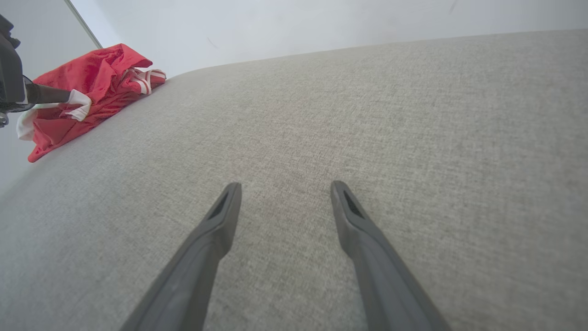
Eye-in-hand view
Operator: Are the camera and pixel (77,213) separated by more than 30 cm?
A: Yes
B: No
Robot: B
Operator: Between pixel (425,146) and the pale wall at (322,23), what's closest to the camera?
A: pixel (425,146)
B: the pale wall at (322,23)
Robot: A
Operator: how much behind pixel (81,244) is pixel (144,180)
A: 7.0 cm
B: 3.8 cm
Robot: B
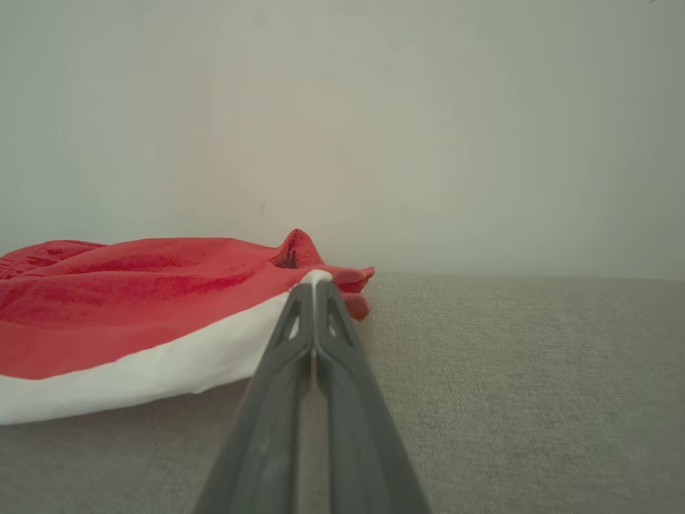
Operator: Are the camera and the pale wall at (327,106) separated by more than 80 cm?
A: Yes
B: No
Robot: B
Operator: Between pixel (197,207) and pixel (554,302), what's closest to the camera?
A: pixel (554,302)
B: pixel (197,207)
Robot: A
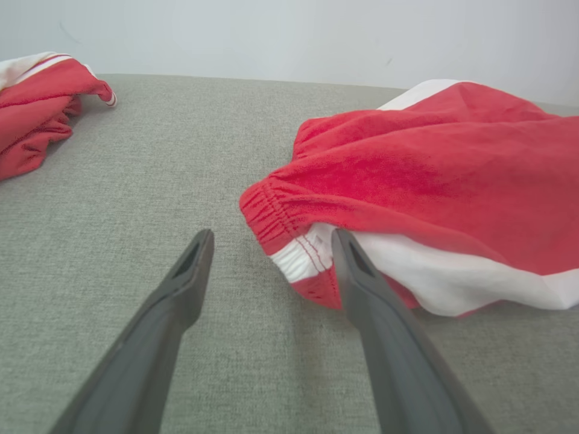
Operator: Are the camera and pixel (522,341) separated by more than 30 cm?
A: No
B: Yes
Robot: A
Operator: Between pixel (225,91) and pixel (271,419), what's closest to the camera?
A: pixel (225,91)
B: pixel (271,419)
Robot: B
